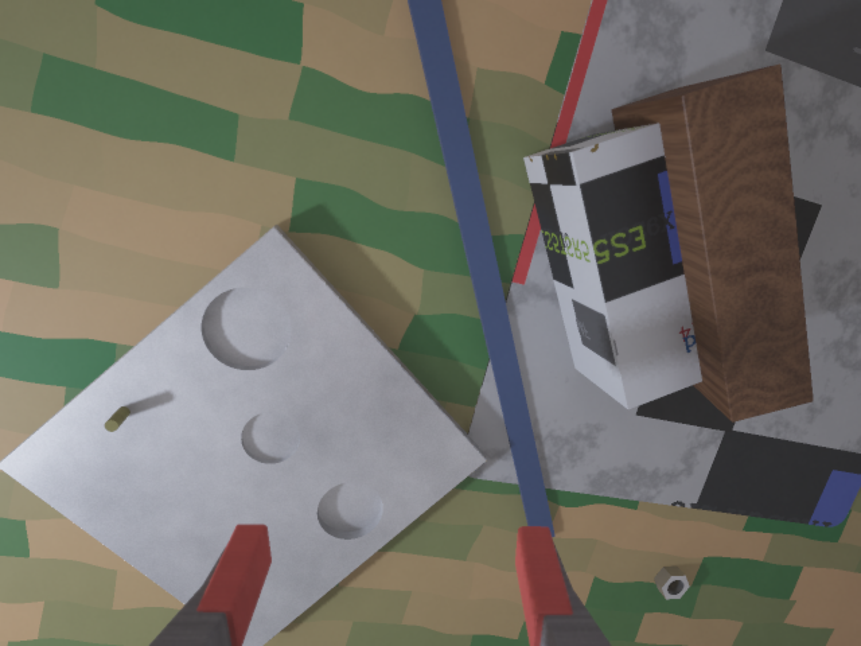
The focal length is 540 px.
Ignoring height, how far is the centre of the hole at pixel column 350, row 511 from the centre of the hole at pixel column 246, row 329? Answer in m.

0.102m

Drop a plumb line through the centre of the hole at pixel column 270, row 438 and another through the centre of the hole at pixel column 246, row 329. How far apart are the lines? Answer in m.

0.052m

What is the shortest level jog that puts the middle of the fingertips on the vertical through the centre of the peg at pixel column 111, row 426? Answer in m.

0.104m

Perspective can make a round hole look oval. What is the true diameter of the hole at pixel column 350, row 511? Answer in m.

0.032m

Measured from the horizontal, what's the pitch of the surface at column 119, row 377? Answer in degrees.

0 degrees

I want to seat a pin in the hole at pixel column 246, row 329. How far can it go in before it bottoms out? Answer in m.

0.005m

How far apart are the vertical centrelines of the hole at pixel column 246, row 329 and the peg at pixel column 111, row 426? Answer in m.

0.063m

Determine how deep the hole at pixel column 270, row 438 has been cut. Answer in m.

0.003m

